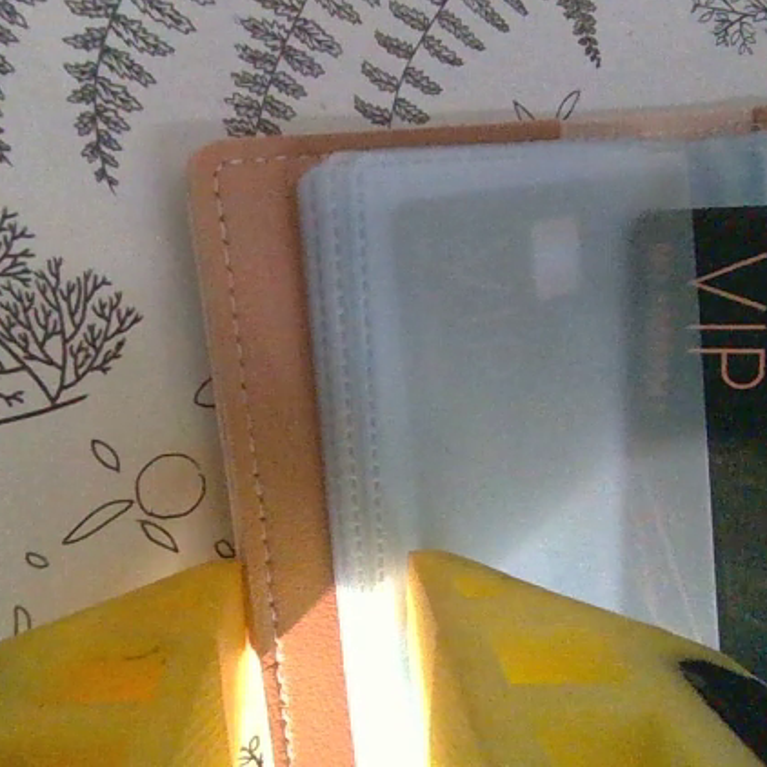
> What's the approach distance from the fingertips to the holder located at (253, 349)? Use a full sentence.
Along the gripper's pointing direction, the holder located at (253, 349) lies ahead of the fingertips by 0.9 cm.
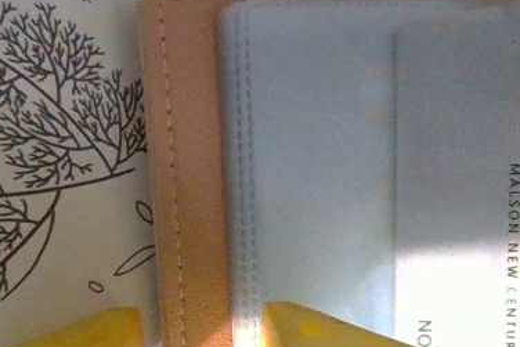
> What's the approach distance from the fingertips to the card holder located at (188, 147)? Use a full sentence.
Along the gripper's pointing direction, the card holder located at (188, 147) lies ahead of the fingertips by 1.1 cm.
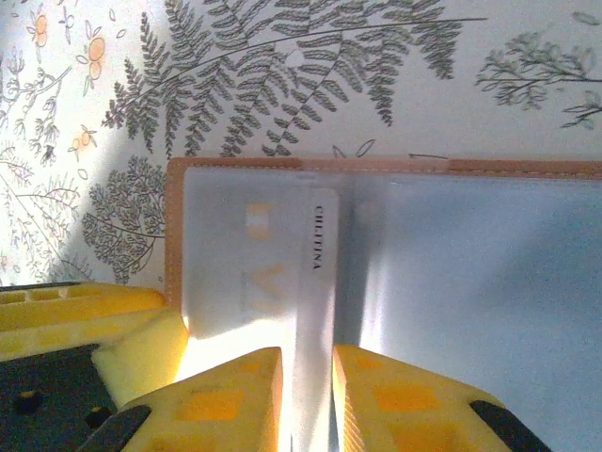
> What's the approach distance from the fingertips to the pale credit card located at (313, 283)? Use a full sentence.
Along the gripper's pointing direction, the pale credit card located at (313, 283) lies ahead of the fingertips by 2.0 cm.
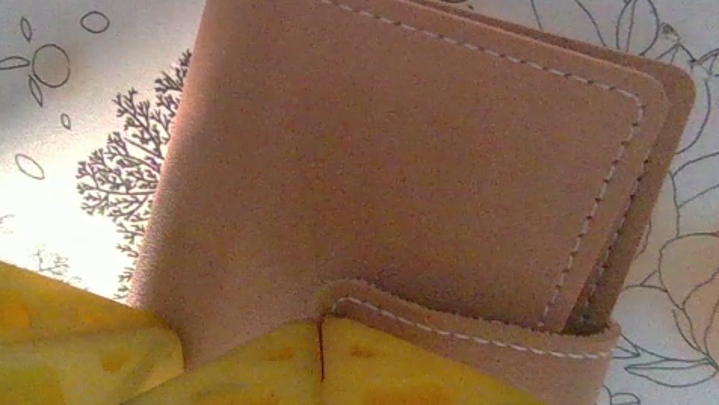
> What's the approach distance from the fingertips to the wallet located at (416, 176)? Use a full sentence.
Along the gripper's pointing direction, the wallet located at (416, 176) lies ahead of the fingertips by 0.7 cm.
